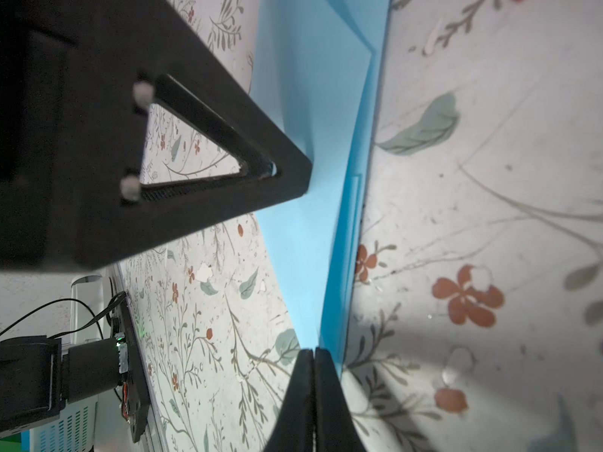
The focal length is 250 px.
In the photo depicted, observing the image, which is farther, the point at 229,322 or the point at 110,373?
the point at 110,373

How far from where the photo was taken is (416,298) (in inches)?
3.17

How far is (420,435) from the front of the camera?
79 millimetres

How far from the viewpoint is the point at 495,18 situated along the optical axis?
0.065 meters

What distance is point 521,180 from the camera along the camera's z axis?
61 millimetres

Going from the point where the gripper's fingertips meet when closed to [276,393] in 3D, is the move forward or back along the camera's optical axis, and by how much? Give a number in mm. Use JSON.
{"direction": "forward", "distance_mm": 38}

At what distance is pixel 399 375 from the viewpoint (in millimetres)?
85

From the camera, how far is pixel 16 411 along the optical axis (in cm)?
26.8

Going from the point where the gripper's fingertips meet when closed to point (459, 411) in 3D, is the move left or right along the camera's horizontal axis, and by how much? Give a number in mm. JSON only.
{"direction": "right", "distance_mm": 41}

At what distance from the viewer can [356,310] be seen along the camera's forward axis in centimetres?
9.8

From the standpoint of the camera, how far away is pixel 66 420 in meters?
0.558

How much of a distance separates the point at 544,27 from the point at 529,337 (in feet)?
0.235

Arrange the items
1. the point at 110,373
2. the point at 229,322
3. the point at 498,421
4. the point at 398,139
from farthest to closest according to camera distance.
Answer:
the point at 110,373 > the point at 229,322 > the point at 398,139 > the point at 498,421

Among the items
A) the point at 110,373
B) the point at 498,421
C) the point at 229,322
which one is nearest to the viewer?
the point at 498,421

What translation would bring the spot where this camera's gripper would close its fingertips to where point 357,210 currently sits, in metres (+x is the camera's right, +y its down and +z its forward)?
(0.017, -0.054, 0.001)

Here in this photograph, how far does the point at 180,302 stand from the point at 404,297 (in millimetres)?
221

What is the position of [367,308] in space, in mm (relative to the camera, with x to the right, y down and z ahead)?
(25, 29, 94)

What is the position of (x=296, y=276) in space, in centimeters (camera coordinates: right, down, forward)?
(-0.2, 2.2, 12.1)

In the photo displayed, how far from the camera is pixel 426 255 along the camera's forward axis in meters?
0.078

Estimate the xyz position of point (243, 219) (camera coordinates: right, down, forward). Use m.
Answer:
(-0.036, -0.004, 0.163)

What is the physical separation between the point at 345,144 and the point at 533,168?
0.196 ft

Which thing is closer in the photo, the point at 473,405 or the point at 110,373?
the point at 473,405

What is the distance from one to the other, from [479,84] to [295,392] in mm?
97

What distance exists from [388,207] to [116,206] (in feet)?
0.259

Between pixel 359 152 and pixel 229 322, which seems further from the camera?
pixel 229 322

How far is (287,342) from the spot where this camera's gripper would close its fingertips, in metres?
0.035

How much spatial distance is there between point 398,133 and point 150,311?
0.341 meters
